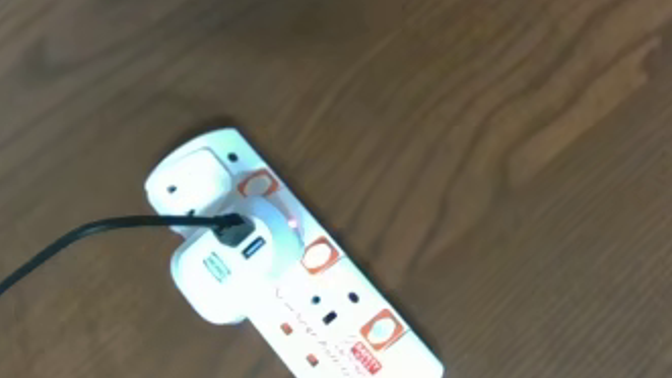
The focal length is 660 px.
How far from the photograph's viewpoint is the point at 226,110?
426mm

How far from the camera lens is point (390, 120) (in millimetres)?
420

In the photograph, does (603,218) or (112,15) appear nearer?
(603,218)

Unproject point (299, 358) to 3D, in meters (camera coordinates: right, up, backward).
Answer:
(-0.021, -0.095, -0.364)

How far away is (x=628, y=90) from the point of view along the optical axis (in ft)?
1.34

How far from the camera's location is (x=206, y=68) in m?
0.43

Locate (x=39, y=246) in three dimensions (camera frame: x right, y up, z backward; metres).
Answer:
(-0.195, -0.038, -0.414)

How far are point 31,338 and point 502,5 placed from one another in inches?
14.39

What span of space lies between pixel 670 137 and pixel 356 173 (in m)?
0.18

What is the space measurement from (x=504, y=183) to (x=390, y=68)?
101 mm

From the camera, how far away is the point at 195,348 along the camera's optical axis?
39.0 centimetres

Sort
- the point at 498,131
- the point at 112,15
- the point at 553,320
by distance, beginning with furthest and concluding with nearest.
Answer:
the point at 112,15 > the point at 498,131 > the point at 553,320

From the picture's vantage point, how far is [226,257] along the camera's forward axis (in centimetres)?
34.8

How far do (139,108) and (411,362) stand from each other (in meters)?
0.24

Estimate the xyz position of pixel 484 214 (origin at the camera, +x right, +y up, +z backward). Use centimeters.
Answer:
(8.6, -1.6, -40.0)

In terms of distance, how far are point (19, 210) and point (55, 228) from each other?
3.0cm

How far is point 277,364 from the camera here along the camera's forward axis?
384 millimetres

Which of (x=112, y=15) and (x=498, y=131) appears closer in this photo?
(x=498, y=131)

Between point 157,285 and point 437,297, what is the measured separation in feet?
0.56

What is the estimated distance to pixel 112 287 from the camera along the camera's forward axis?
404 mm

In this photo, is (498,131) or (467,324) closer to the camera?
(467,324)

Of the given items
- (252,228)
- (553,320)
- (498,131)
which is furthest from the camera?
(498,131)

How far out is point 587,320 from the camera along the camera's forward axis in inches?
14.91
